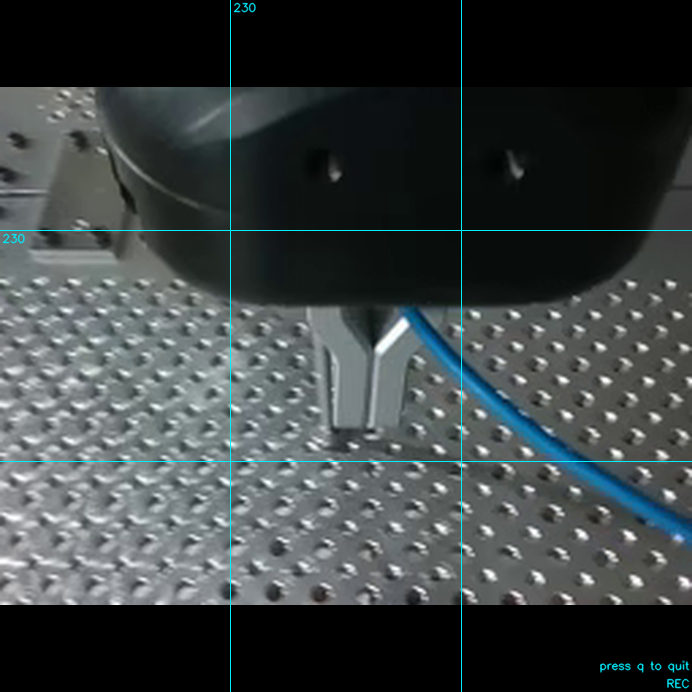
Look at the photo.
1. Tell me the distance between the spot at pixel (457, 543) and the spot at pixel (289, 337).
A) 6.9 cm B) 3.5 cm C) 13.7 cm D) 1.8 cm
C
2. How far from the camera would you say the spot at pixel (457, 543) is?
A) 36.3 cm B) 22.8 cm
A
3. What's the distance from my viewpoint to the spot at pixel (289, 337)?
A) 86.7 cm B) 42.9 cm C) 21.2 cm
B
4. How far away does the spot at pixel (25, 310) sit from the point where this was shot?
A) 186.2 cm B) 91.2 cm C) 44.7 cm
C
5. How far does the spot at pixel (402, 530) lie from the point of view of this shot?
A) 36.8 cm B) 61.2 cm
A
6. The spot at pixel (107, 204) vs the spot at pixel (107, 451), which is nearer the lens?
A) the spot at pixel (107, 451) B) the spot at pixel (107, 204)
A
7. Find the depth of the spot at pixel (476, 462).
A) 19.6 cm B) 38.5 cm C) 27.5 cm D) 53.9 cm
B
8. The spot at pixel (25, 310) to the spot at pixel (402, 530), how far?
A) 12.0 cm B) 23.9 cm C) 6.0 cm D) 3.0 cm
B
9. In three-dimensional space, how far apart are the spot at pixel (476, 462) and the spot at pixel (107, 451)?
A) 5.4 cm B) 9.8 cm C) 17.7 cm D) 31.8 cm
C
